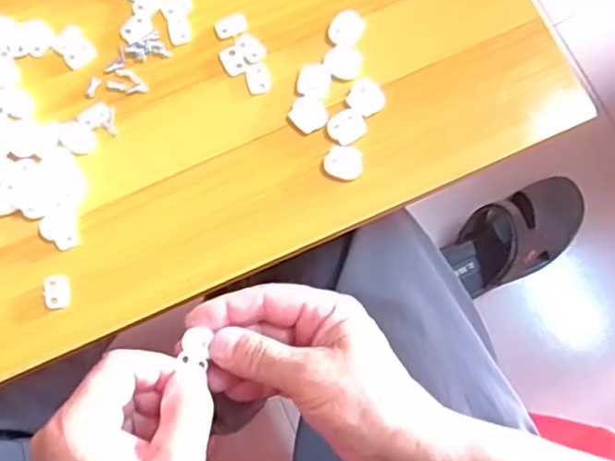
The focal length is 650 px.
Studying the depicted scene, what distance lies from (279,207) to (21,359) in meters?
0.178

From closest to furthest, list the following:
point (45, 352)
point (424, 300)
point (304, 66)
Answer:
point (45, 352)
point (304, 66)
point (424, 300)

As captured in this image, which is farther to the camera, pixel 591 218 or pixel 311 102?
pixel 591 218

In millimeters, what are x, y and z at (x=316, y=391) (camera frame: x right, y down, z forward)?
(4, 78, 313)

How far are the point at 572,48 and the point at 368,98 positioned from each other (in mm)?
687

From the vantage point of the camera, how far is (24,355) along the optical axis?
378 millimetres

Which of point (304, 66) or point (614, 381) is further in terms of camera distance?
point (614, 381)

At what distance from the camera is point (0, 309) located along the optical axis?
0.383 m

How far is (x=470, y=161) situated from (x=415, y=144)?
36 millimetres

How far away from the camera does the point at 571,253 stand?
1066 mm

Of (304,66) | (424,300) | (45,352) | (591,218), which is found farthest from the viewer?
(591,218)

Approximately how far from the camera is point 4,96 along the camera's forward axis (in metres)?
0.414

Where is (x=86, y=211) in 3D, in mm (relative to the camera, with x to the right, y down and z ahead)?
(-135, -11, 398)

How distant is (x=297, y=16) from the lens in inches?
16.90

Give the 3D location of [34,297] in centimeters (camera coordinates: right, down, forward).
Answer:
(-16.4, 4.0, 38.6)

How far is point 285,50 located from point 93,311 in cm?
20.2

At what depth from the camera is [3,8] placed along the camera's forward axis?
43.0cm

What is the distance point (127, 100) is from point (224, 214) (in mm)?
97

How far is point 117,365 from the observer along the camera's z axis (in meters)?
0.322

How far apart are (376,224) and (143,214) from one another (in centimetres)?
16.6

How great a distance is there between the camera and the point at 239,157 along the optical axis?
0.409 meters

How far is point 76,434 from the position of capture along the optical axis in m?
0.293
